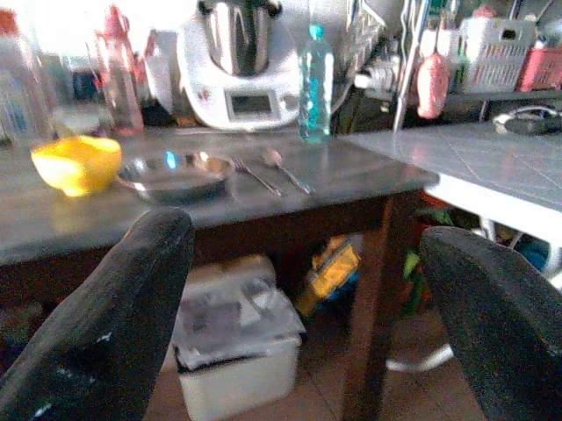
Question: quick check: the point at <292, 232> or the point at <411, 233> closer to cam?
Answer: The point at <292, 232>.

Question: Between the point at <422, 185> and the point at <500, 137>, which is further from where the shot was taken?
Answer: The point at <500, 137>.

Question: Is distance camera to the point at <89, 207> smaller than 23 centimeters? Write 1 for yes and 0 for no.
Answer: 0

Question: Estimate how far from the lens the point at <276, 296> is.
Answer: Around 98.6 centimeters.

